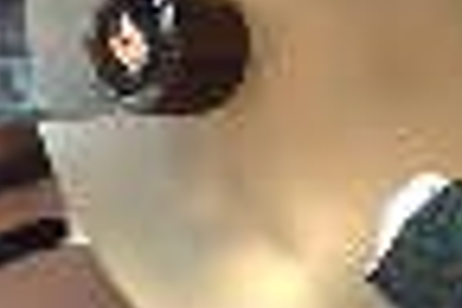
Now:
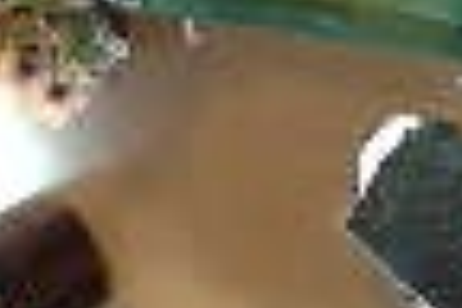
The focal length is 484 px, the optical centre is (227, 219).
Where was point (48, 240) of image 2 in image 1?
[214, 9]
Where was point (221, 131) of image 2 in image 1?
out of view
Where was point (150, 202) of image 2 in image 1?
out of view
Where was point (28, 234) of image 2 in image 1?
out of view
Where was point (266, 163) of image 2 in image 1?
out of view
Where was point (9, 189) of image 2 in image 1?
out of view
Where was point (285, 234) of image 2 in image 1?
out of view
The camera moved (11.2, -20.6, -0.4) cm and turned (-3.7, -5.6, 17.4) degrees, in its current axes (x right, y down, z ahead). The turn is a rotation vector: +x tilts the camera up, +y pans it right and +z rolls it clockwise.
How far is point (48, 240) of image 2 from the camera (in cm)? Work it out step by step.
Match in image 1: (214, 9)
Lens distortion: too large to triangulate
Estimated depth ≈ 37.0 cm
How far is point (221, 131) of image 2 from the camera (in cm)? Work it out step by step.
Match in image 1: out of view, so can't triangulate
Estimated depth ≈ 25.1 cm
